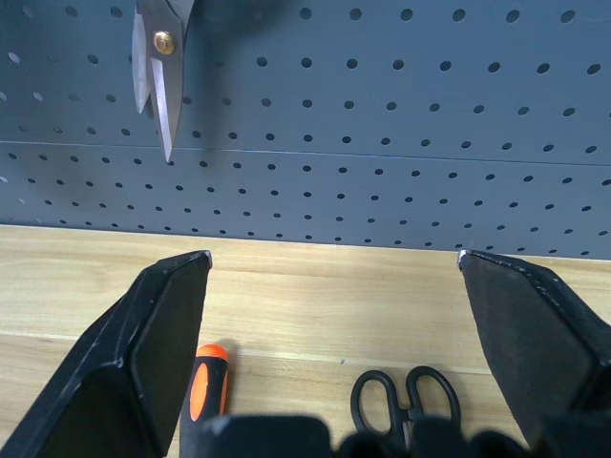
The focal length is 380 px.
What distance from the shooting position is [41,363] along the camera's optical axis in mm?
254

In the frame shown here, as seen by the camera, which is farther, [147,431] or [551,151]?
[551,151]

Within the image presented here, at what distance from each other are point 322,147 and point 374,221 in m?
0.084

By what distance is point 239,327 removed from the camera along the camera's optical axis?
0.883 feet

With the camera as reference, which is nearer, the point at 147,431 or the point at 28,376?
the point at 147,431

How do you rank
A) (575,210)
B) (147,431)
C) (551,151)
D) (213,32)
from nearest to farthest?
(147,431) → (213,32) → (551,151) → (575,210)

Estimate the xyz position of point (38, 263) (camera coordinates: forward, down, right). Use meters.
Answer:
(0.306, 0.026, -0.217)

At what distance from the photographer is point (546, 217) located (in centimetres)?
27.1

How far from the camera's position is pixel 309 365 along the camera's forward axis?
251mm

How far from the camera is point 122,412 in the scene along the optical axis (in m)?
0.064

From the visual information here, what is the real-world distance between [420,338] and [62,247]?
11.67 inches

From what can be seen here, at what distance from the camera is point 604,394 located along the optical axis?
0.060 meters

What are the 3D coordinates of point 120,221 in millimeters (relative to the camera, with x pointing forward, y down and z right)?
(317, -9, -154)

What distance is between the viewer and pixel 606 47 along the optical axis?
0.175 metres

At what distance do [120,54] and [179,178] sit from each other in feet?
0.297

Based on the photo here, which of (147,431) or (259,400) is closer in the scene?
(147,431)

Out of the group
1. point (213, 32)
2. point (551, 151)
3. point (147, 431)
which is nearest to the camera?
point (147, 431)

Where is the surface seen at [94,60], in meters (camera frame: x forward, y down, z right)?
(0.204, -0.094, -0.115)

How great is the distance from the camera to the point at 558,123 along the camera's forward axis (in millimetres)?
210

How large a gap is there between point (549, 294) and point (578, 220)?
0.254 meters

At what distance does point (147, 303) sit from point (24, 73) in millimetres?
223

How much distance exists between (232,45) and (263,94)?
31 mm

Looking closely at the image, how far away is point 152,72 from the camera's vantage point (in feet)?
0.629
